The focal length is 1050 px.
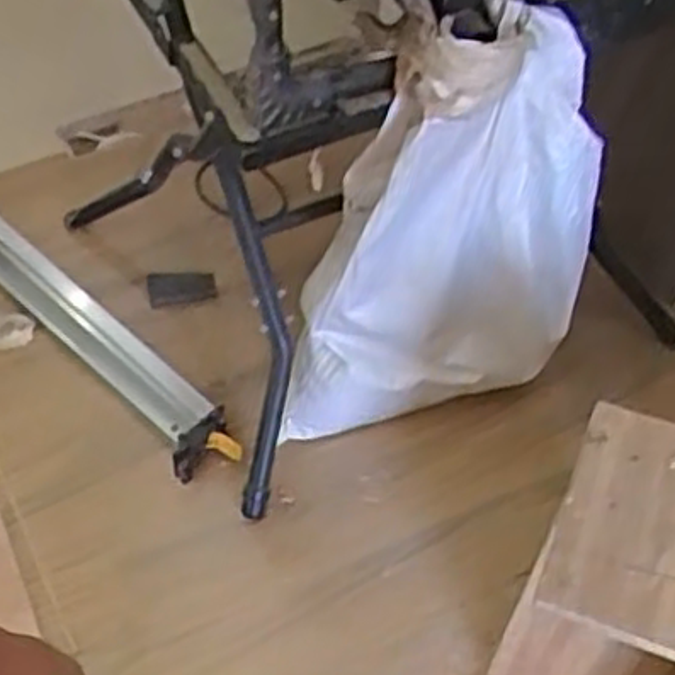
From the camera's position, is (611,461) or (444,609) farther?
(444,609)

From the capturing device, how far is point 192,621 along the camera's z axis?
1.422 meters

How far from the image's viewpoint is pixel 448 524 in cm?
149.2

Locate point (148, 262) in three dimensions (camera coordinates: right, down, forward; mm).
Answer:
(-328, -128, 1841)

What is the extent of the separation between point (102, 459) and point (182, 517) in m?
0.154

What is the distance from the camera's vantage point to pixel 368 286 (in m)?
1.320

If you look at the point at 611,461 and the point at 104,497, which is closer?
the point at 611,461

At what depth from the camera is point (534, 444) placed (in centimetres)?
164.4

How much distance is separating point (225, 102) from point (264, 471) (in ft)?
1.658

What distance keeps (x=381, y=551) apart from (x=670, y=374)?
1.901 ft

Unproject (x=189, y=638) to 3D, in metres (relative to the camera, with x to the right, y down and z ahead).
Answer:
(-0.203, 0.413, 1.404)

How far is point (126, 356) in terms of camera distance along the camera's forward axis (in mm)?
1629

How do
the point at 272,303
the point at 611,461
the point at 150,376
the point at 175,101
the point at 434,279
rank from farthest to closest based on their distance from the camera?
the point at 175,101, the point at 150,376, the point at 272,303, the point at 434,279, the point at 611,461

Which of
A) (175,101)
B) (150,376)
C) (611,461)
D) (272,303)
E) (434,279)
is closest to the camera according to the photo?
(611,461)

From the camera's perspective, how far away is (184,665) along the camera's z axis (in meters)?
1.379

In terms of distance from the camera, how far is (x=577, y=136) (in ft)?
4.183

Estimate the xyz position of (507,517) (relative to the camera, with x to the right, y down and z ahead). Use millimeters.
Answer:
(248, 265, 1545)

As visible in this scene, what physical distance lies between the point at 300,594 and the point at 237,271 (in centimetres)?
59.2

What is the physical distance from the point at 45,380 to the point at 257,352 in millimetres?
342

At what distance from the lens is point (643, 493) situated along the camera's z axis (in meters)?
1.032

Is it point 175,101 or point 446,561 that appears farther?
point 175,101

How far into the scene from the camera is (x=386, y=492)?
1513mm

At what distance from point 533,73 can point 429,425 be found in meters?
0.595
